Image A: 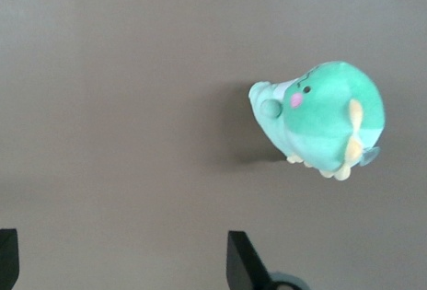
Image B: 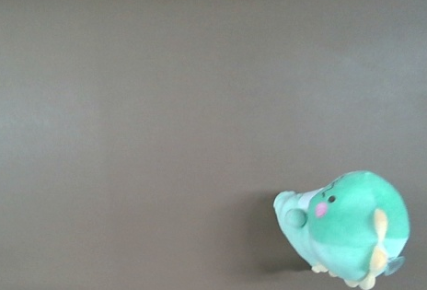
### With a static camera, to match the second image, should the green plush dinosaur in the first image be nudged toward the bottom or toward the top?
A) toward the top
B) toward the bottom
B)

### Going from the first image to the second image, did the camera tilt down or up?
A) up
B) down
A)

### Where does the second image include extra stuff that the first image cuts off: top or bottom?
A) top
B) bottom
A)

